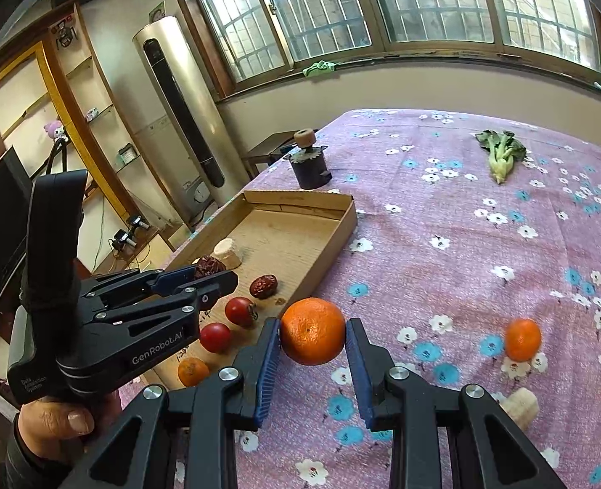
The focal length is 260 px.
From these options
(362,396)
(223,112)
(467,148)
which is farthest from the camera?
(223,112)

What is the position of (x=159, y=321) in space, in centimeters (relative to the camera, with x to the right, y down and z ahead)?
(-7.6, 4.0, 11.9)

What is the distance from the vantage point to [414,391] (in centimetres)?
6.2

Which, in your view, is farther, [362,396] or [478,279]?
[478,279]

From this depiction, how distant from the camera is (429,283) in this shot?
0.731 ft

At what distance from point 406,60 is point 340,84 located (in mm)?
413

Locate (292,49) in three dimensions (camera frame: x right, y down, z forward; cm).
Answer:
(-7.0, -132.5, 139.0)

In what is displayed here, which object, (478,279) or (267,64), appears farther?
(267,64)

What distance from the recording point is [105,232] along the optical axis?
64.09 inches

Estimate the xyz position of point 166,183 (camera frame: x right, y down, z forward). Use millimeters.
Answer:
(-1112, -511, 1903)

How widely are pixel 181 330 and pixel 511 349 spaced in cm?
22.7

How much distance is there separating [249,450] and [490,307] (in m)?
0.241

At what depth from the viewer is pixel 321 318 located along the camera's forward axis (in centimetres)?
11.3

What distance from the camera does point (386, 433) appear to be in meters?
0.142

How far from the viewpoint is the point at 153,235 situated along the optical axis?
1.587 meters

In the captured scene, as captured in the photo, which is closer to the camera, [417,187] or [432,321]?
[432,321]

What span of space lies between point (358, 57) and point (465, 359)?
150.8 centimetres

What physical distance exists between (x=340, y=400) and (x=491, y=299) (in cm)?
16.0

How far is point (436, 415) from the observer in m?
0.057

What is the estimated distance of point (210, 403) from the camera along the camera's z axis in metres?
0.060

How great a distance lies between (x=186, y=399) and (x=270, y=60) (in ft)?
6.870

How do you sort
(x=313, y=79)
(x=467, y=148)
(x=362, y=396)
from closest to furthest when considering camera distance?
(x=362, y=396), (x=467, y=148), (x=313, y=79)

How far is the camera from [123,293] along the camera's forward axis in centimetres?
15.9
